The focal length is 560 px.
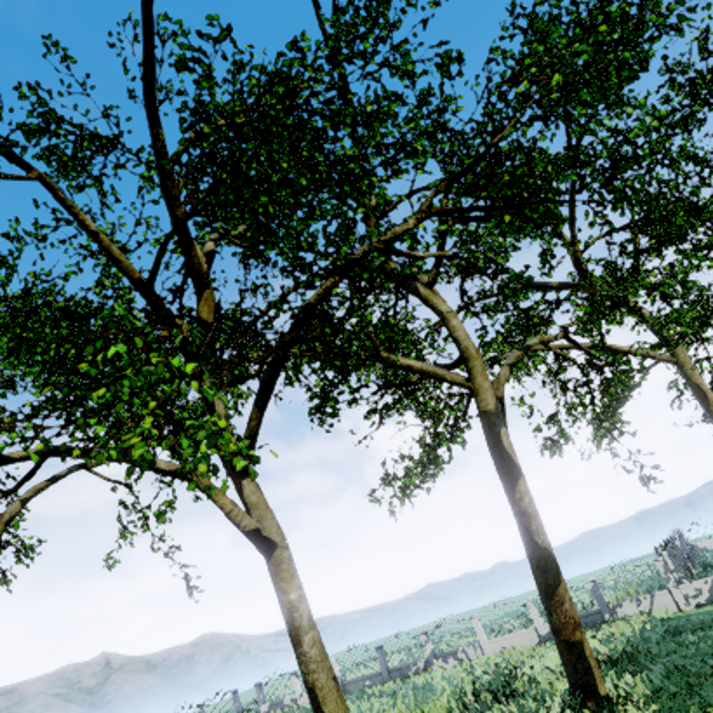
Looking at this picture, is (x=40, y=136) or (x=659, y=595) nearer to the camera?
(x=40, y=136)

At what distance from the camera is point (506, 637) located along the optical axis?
29.8 metres

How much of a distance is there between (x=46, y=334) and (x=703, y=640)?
22698 mm

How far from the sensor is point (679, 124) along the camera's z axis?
73.7 feet

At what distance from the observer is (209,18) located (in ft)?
30.9

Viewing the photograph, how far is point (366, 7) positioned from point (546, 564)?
51.8ft

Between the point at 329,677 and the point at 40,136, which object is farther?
the point at 329,677

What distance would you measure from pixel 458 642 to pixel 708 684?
29.3m

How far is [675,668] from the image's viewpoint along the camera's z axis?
655 inches

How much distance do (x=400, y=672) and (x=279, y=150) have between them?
102 feet

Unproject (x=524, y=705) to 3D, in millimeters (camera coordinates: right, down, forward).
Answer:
(4985, 10688, 17205)

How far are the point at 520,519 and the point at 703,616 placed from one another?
11.2 meters

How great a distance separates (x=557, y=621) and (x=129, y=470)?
13.5 metres

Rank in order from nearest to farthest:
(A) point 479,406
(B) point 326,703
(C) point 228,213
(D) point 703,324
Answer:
1. (B) point 326,703
2. (C) point 228,213
3. (A) point 479,406
4. (D) point 703,324

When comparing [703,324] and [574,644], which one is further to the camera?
[703,324]

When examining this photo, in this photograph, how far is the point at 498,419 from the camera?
18.2 meters

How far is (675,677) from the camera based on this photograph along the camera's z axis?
51.6 ft

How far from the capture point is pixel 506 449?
1775 cm

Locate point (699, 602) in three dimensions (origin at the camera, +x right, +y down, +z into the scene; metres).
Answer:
(15.21, 11.17, 26.42)

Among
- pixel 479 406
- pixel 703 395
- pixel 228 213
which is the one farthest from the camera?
pixel 703 395

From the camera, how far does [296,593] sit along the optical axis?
1152cm

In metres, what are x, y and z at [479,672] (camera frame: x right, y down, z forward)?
(5.18, 13.87, 24.51)

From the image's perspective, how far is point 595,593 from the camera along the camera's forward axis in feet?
92.8
